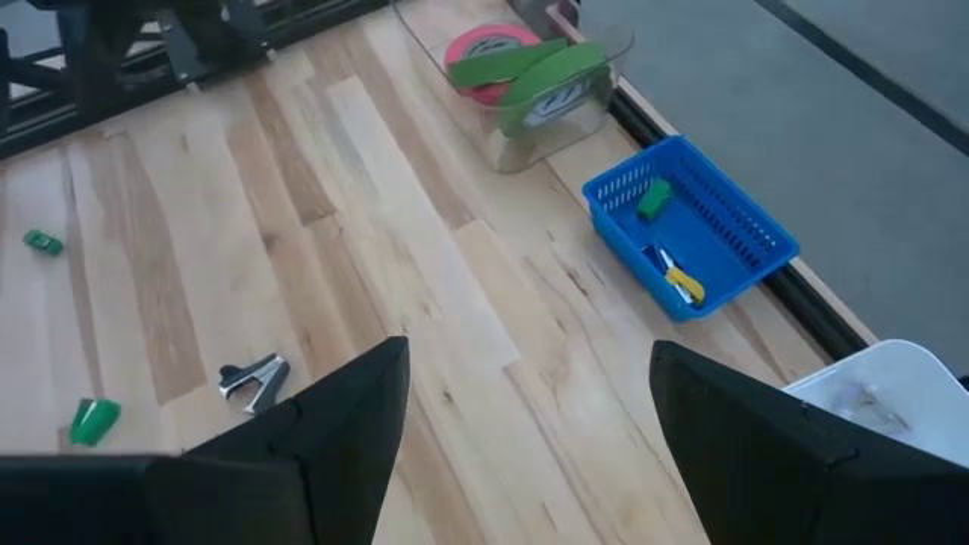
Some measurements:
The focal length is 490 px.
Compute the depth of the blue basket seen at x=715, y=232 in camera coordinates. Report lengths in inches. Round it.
18in, roughly.
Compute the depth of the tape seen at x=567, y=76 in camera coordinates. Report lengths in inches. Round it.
17in, roughly.
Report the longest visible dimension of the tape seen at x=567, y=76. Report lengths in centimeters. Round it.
I'd guess 11cm.
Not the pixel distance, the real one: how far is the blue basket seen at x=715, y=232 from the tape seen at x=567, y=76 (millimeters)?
My estimate is 201mm.
